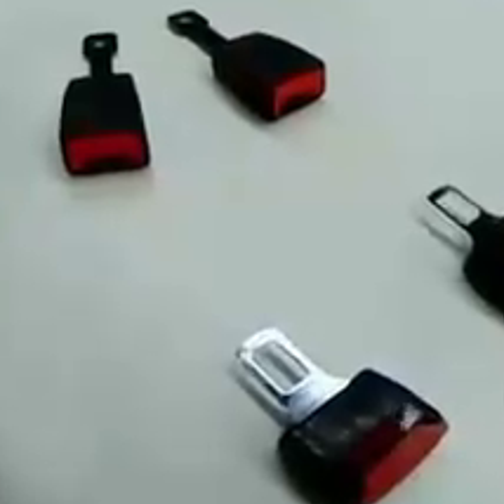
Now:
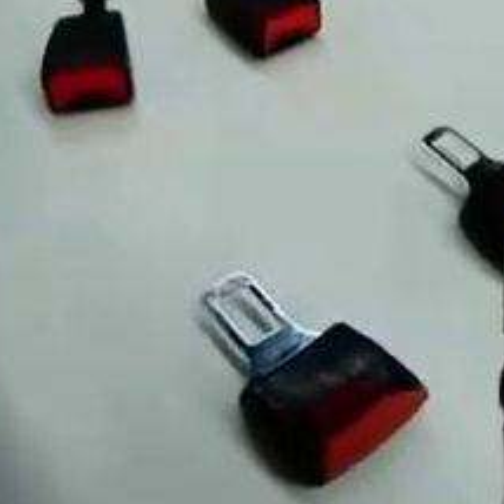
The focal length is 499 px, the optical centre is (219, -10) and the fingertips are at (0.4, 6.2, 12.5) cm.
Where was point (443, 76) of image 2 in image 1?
[442, 135]
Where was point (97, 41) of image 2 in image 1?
[111, 104]
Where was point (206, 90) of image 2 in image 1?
[217, 154]
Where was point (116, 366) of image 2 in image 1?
[155, 420]
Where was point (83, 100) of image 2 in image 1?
[100, 163]
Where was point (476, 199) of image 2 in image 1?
[480, 250]
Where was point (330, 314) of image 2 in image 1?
[356, 362]
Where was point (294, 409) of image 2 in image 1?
[333, 450]
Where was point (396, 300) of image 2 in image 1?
[411, 345]
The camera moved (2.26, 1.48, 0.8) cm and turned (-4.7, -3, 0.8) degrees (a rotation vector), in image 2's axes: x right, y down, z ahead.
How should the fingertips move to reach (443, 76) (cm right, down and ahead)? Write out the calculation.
In image 1: (442, 135)
Lens distortion: too large to triangulate
Depth ≈ 27.6 cm
Right of the camera ≈ 13.5 cm
Down from the camera ≈ 5.2 cm
From the fingertips = (right, down, depth) − fingertips = (13.5, 5.2, 27.6) − (0.4, 6.2, 12.5) = (13.1, -1.0, 15.1) cm
If I closed now, would that point be between the fingertips? no
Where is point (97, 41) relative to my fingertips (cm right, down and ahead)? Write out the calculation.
In image 1: (111, 104)
Lens distortion: small
Corrected for the turn = (111, 104) rotated by (4.7, 3, -0.8) degrees = (141, 62)
Disparity in x = 141 − 97 = 44 px
Pixels from centre = 141 − 219 = -78 px
Depth = (focal length × move right − pixels from centre × move ahead) ÷ disparity = (499 × 2.26 − (-78) × 0.8) ÷ 44 = (1127.74 − (-62.4)) ÷ 44 = 1190.14 ÷ 44 = 27.0 cm
Right of the camera ≈ -6.8 cm
Down from the camera ≈ 2.8 cm
From the fingertips = (right, down, depth) − fingertips = (-6.8, 2.8, 27.0) − (0.4, 6.2, 12.5) = (-7.2, -3.4, 14.5) cm
If I closed now, would that point be between the fingertips? no
